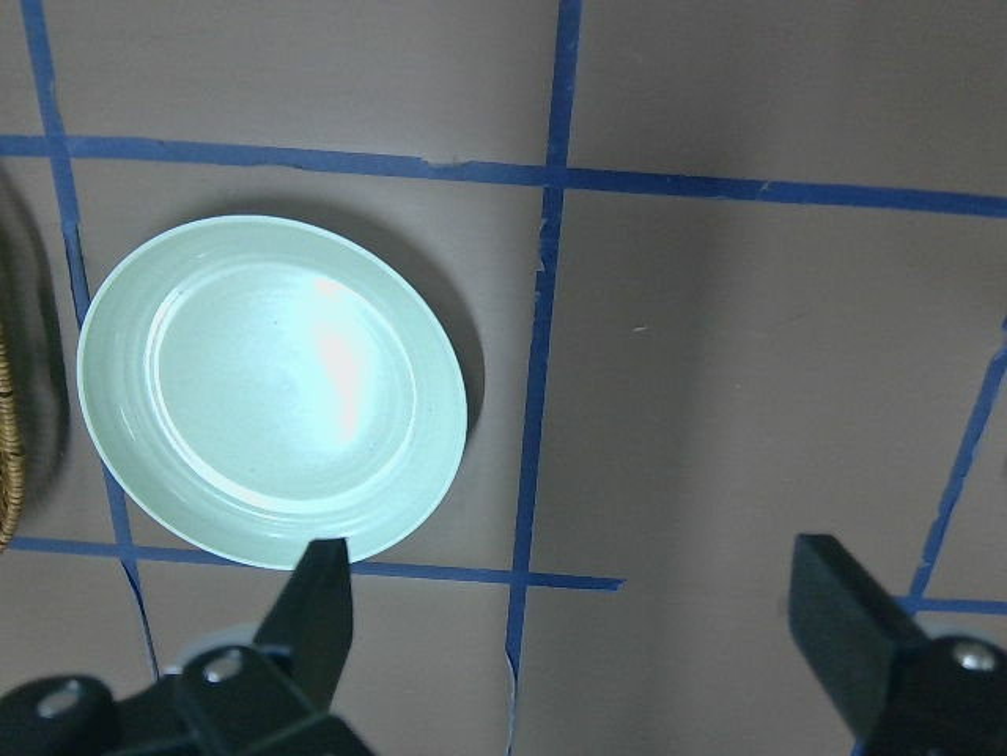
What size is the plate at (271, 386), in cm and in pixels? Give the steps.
Actual span ≈ 19.6 cm
Edges: (93, 302), (451, 481)
Span in the image = sqrt((451 - 93)^2 + (481 - 302)^2) = 400 px
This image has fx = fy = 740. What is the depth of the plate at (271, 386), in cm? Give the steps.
Depth = focal length * actual span / span in the image = 740 * 19.6 / 400 = 36.3 cm
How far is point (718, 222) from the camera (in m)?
0.36
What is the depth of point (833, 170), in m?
0.34
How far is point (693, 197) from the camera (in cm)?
35.2
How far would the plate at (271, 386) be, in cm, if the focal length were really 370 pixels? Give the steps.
Depth = focal length * actual span / span in the image = 370 * 19.6 / 400 = 18.1 cm
